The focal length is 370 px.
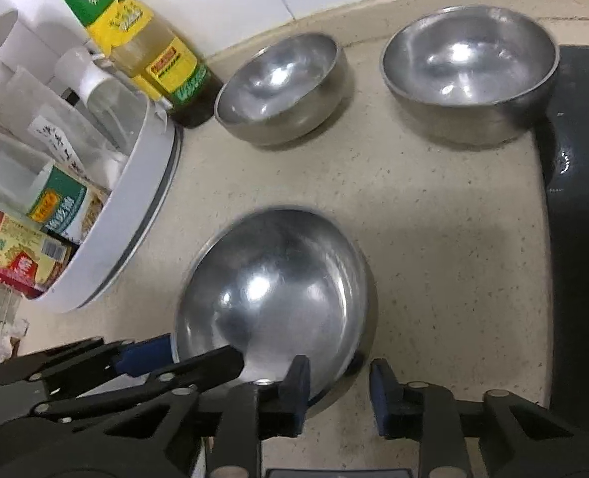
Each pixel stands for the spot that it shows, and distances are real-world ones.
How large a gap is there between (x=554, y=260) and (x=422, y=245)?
0.256 feet

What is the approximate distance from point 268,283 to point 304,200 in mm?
99

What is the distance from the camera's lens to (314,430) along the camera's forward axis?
0.617 feet

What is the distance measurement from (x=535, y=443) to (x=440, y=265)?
15.0cm

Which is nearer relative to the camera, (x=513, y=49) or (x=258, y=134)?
(x=513, y=49)

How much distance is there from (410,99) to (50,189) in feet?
1.022

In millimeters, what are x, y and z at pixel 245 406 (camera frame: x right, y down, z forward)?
(-12, 39, 80)

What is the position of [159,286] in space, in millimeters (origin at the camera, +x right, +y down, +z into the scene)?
(-122, 40, 317)

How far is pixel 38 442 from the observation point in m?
0.104

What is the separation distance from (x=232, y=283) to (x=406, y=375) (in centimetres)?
10.4

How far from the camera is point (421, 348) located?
181 millimetres

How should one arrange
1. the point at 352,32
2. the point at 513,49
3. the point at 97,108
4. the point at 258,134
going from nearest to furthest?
the point at 513,49
the point at 258,134
the point at 352,32
the point at 97,108

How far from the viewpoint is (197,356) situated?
6.38 inches

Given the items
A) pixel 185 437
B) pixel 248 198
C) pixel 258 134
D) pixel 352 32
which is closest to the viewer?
pixel 185 437

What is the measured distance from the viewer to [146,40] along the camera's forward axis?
0.320 metres

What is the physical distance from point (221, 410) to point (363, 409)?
0.122 meters

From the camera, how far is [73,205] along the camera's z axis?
31.6 centimetres

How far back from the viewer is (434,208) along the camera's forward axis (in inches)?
8.48

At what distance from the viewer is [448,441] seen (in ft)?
0.197

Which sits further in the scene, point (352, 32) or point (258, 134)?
point (352, 32)

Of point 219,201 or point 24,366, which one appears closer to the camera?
point 24,366

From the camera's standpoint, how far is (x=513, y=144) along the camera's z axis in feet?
0.680

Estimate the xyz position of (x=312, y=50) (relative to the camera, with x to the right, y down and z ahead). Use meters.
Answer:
(0.011, -0.162, 0.289)
